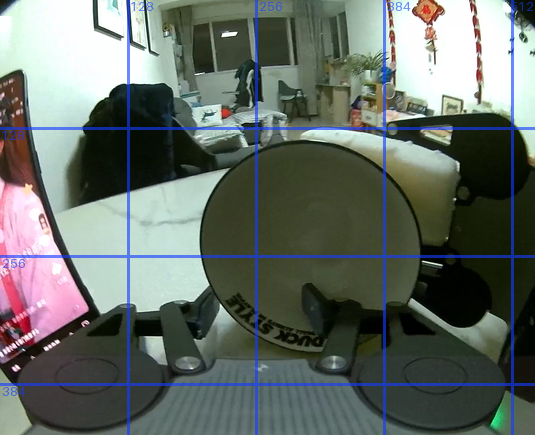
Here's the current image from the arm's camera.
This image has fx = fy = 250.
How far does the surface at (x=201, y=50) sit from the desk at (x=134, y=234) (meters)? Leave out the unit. 4.88
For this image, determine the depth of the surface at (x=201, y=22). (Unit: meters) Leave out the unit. 3.27
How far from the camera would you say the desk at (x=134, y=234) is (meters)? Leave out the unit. 0.28
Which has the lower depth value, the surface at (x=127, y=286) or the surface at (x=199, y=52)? surface at (x=127, y=286)
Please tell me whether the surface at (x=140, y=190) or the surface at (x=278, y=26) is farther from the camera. surface at (x=278, y=26)
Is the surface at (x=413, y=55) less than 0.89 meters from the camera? no
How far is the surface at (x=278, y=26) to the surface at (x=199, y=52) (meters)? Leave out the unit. 1.59
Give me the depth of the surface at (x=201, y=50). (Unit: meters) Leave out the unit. 3.64
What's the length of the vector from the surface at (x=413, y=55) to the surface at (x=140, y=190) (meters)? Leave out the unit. 3.37
